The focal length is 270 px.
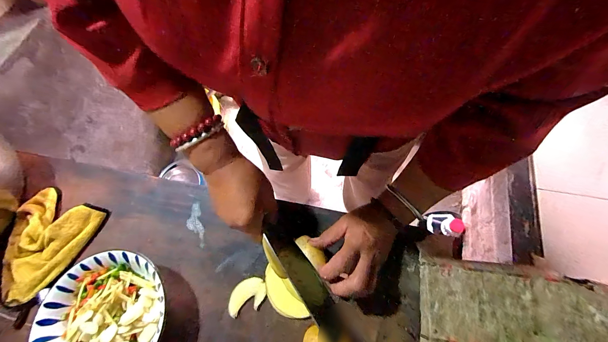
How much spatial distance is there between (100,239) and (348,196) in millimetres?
791

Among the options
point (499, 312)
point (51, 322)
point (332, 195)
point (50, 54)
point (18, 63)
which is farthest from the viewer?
point (332, 195)

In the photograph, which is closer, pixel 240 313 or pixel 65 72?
pixel 240 313

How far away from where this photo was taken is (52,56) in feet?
2.591

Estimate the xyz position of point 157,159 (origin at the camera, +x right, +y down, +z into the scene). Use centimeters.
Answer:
(-69.6, -5.3, 126.8)

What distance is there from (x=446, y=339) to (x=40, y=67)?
1.147 metres

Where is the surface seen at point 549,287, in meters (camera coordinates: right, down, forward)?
(0.310, 0.147, 0.336)

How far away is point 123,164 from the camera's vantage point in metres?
1.080

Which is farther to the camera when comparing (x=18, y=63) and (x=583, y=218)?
(x=18, y=63)

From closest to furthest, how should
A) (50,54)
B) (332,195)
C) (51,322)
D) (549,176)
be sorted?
(51,322) < (549,176) < (50,54) < (332,195)

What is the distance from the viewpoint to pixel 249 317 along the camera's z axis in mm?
388

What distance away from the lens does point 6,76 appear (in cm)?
69.0

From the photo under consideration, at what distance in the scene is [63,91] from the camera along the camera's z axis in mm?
836

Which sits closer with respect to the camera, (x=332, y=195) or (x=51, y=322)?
(x=51, y=322)

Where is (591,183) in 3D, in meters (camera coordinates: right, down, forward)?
(0.455, 0.020, 0.421)

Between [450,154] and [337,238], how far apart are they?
0.588 ft

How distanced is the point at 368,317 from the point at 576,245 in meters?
0.306

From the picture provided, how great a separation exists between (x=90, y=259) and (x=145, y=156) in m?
0.925

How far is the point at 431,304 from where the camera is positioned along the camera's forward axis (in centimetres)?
34.2

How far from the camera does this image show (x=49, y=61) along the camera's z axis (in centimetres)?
78.8

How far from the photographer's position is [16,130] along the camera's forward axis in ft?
2.383

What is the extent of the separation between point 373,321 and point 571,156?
0.435 m

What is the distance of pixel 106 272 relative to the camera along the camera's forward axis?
1.287 feet
